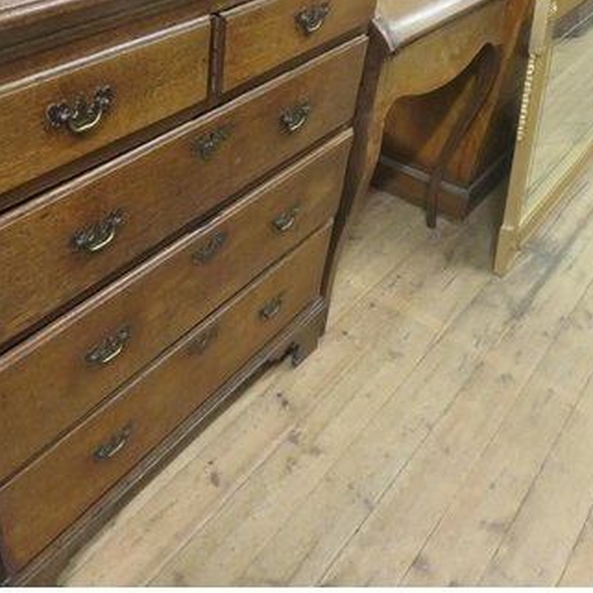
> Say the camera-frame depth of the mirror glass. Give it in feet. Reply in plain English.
About 9.4 ft.
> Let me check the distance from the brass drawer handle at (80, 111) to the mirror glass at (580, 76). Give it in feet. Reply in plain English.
Around 6.2 ft.
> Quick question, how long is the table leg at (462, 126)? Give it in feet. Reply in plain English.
That's around 1.6 ft.
